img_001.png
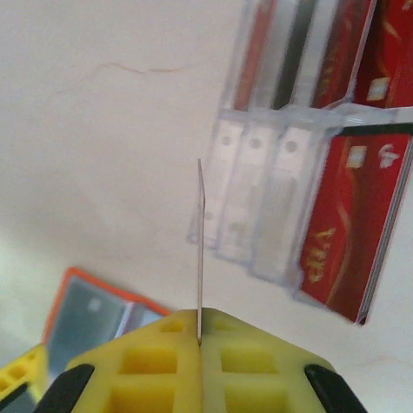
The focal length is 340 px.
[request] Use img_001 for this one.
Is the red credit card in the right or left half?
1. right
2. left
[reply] 1
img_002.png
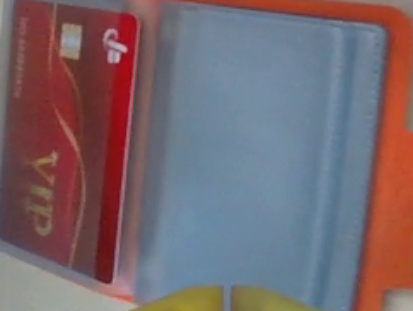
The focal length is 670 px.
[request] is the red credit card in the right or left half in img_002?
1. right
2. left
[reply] 2
